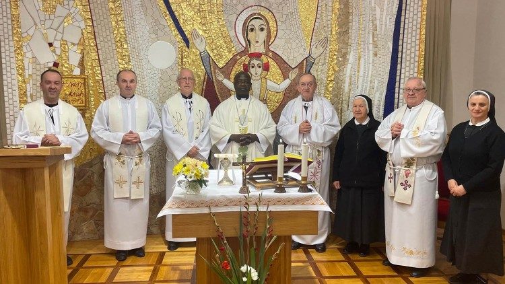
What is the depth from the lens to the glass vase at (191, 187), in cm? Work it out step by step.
Opposite edges: (182, 187), (201, 187)
True size across the line of sight: about 15.0 cm
Size in pixels = 201 - 182 = 19 px
Focal length: about 400 px
Distance from the camera = focal length * true size / size in pixels = 400 * 15.0 / 19 = 315.8 cm
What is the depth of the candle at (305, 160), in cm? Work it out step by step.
Opposite edges: (305, 143), (304, 177)
True size across the line of sight: about 26.2 cm
Size in pixels = sqrt((305 - 304)^2 + (177 - 143)^2) = 34 px
Distance from the camera = focal length * true size / size in pixels = 400 * 26.2 / 34 = 308.2 cm
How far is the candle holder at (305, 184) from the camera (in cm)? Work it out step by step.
Opposite edges: (305, 176), (305, 192)
True size across the line of sight: about 12.9 cm
Size in pixels = 192 - 176 = 16 px
Distance from the camera = focal length * true size / size in pixels = 400 * 12.9 / 16 = 322.5 cm
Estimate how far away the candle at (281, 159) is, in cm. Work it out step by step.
Opposite edges: (281, 144), (280, 177)
True size across the line of sight: about 25.9 cm
Size in pixels = sqrt((281 - 280)^2 + (177 - 144)^2) = 33 px
Distance from the camera = focal length * true size / size in pixels = 400 * 25.9 / 33 = 313.9 cm
